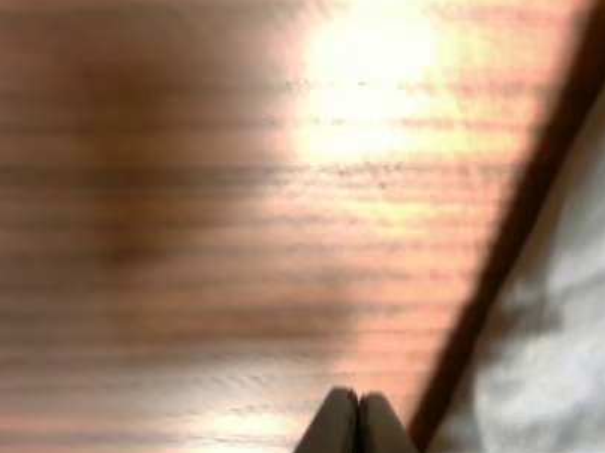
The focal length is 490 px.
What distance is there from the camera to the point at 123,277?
0.10 metres

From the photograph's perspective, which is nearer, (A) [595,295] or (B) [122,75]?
(B) [122,75]

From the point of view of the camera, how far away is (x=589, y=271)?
0.11m

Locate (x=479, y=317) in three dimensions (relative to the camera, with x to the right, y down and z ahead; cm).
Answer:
(4.5, 2.3, 11.8)

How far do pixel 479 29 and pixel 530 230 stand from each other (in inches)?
1.94

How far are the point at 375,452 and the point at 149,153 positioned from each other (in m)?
0.07

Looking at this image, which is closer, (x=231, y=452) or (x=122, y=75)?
(x=122, y=75)

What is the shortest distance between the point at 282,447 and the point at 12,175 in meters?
0.08

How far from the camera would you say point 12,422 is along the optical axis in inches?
4.13

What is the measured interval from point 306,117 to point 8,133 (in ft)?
0.18

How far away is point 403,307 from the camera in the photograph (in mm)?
114

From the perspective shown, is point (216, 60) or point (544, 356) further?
point (544, 356)

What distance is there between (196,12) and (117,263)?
0.166 ft

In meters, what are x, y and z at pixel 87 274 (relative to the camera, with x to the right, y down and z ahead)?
(-0.042, 0.010, 0.101)

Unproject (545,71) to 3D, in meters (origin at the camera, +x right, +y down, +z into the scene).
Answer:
(0.056, -0.036, 0.106)

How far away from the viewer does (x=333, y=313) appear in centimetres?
11.1

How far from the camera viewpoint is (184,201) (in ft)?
0.33

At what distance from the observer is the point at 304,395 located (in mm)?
115

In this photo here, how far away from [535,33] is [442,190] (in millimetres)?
41

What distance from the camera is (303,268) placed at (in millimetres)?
107

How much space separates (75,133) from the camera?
95 mm
